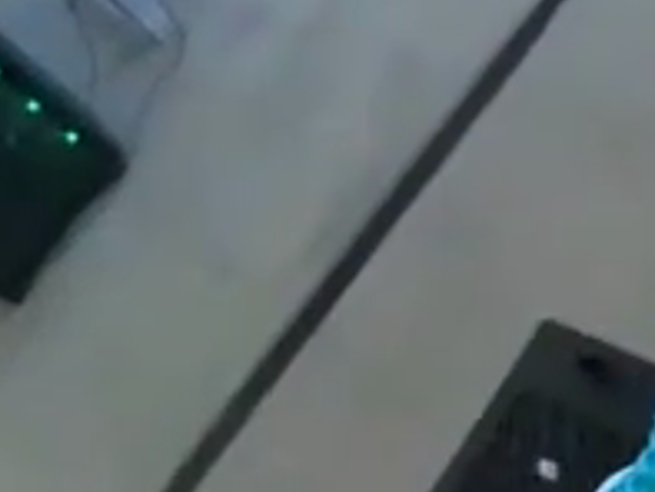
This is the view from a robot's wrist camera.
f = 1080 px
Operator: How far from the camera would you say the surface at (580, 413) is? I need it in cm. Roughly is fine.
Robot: I'd say 89 cm.
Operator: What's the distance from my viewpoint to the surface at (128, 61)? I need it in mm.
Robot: Approximately 3081 mm.
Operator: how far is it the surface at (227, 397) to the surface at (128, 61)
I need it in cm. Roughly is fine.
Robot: Looks like 131 cm.
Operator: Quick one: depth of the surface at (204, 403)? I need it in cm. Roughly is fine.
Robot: The depth is 211 cm.
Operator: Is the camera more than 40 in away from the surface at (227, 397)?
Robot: Yes
